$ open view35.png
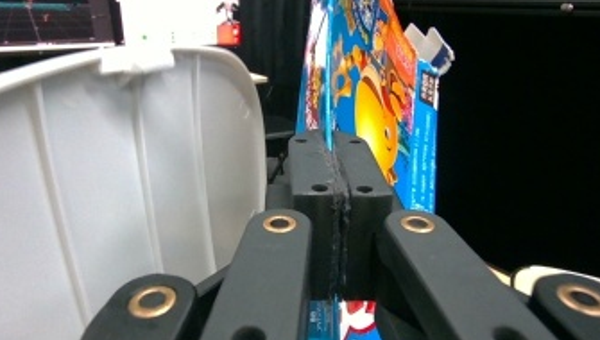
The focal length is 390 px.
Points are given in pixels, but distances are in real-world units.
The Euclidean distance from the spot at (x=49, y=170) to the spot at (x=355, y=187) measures 0.073 m.
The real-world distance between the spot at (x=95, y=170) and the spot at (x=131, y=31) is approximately 1.921 m.
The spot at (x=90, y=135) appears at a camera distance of 0.102 m.
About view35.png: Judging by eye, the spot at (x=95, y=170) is 0.106 m from the camera.
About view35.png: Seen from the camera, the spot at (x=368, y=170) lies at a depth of 0.098 m.
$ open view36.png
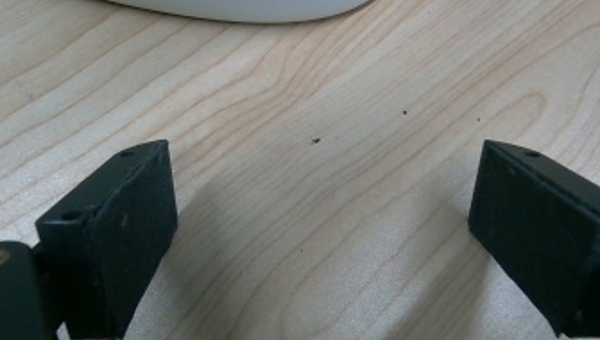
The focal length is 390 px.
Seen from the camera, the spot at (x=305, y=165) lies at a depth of 0.111 m.
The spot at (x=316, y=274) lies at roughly 0.098 m from the camera.
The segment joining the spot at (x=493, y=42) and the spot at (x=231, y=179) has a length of 0.098 m.
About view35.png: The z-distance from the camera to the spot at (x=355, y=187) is 0.089 m.
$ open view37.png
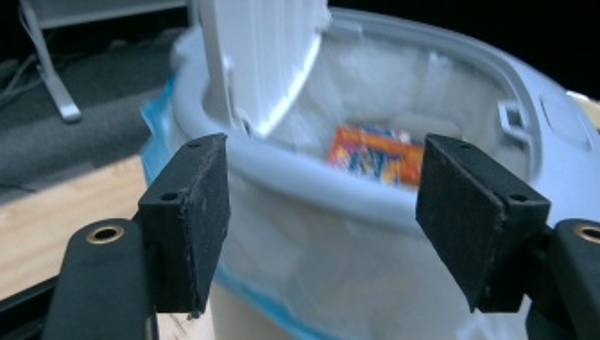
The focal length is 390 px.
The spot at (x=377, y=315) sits 0.173 m from the camera.
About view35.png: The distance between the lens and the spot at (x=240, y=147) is 0.180 m.
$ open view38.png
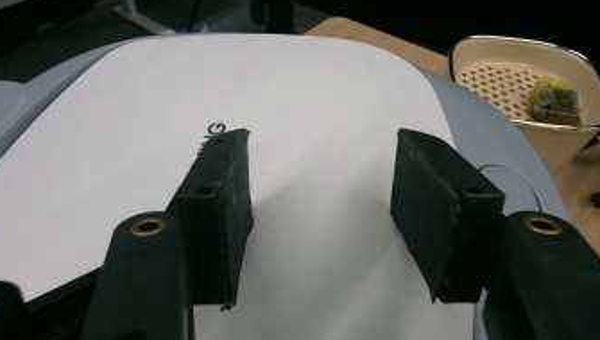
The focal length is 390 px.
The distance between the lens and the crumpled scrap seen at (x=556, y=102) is 0.357 m.
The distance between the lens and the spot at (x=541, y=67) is 0.415 m.
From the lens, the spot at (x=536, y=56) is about 0.415 m away.
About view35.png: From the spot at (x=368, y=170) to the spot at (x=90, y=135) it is 0.073 m.
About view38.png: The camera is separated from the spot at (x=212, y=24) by 1.936 m.
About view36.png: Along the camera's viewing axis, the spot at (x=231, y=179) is 0.109 m out.
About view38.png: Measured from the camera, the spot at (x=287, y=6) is 1.560 m away.
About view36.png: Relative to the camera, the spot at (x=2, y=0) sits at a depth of 0.136 m.
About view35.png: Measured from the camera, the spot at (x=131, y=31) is 1.773 m away.
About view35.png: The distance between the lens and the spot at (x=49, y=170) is 0.093 m.
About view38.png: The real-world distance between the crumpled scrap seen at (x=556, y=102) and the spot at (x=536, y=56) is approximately 0.085 m.
